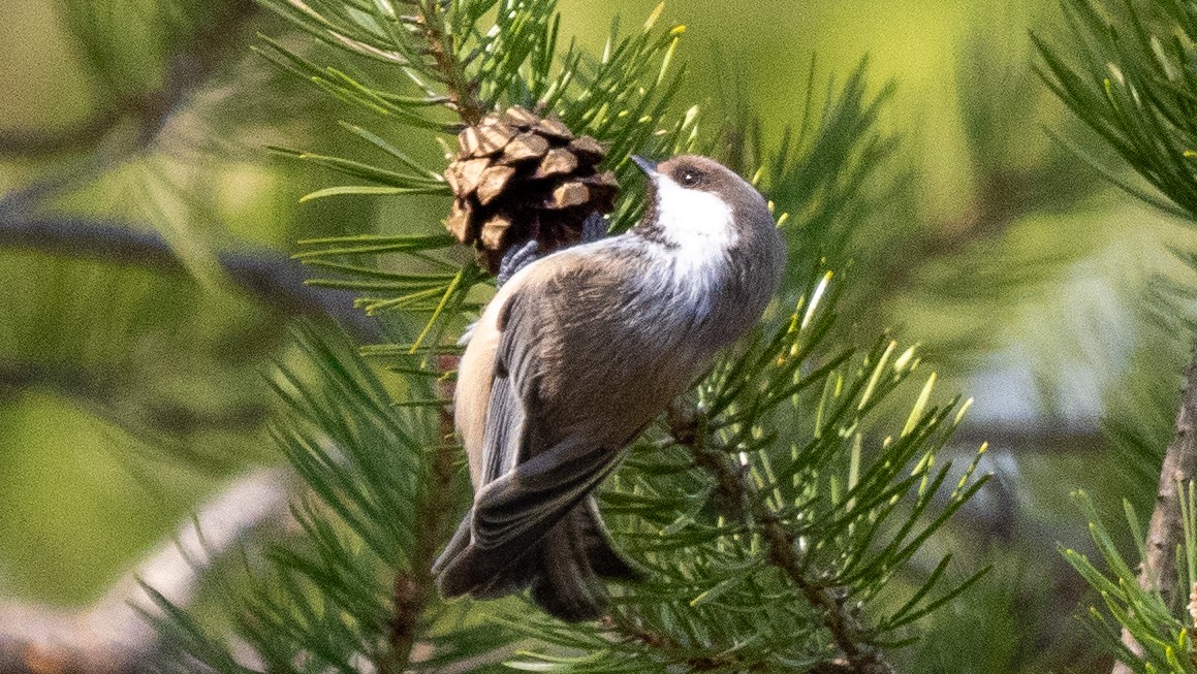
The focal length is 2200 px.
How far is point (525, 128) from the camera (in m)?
0.490
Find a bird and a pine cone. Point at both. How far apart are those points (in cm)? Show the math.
Bird: pixel (597, 377), depth ≈ 52.7 cm
Pine cone: pixel (525, 184), depth ≈ 49.0 cm
Offset across the image ≈ 4.7 cm
Depth offset = 52.7 − 49.0 = 3.7 cm
Total distance = √(offset across the image² + depth offset²) = √(4.7² + 3.7²) = 6.0 cm
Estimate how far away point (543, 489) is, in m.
0.517
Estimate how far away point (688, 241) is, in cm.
54.3
